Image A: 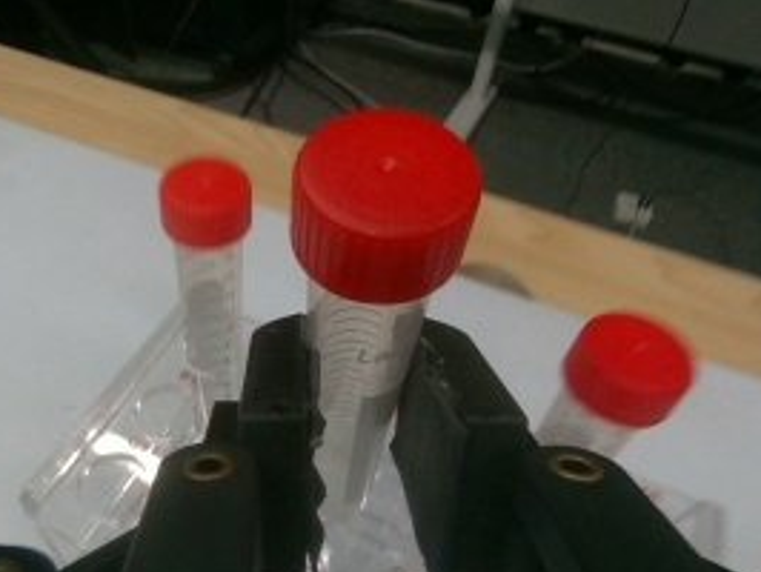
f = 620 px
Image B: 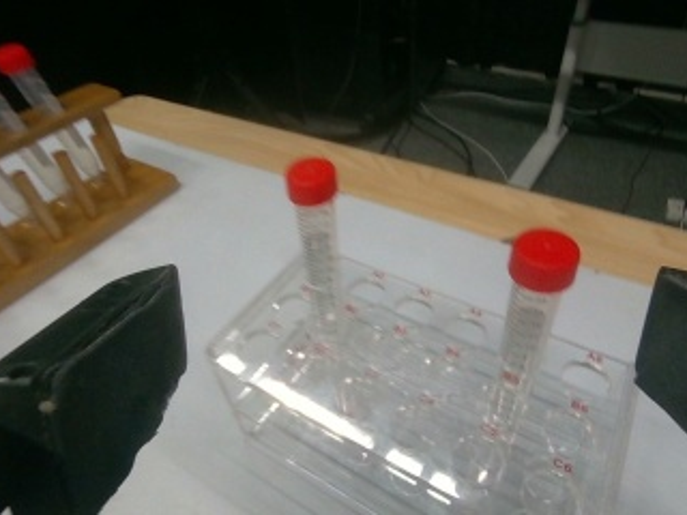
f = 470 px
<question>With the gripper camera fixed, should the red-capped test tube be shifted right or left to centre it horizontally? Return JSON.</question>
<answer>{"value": "right"}</answer>
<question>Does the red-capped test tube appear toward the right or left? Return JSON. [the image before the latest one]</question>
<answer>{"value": "left"}</answer>
